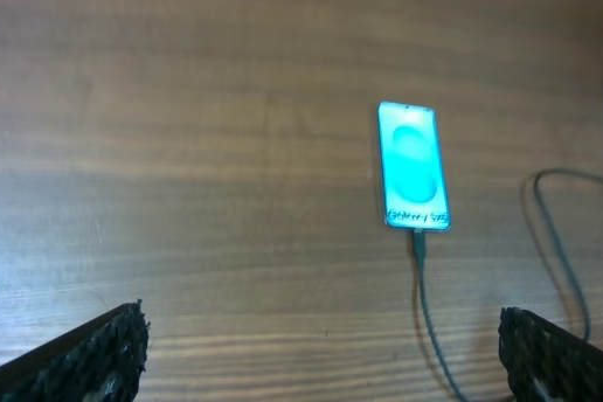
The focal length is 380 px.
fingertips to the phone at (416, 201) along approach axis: 27 centimetres
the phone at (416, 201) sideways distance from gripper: right by 9 centimetres
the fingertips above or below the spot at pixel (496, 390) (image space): above
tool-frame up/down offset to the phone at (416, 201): down by 10 centimetres
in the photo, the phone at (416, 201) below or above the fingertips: above
